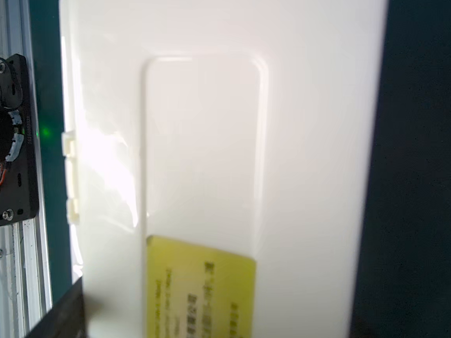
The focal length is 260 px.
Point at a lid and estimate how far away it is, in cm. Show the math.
Position in the image: (222, 45)
Endpoints: (67, 159), (369, 157)
Apparent size = sqrt((369 - 67)^2 + (159 - 157)^2) = 302 px
Actual size: about 7.5 cm
Distance from the camera = focal length * actual size / apparent size = 260 * 7.5 / 302 = 6.5 cm
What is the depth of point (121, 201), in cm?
7.2
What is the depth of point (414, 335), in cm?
16.4
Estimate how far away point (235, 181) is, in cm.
6.3
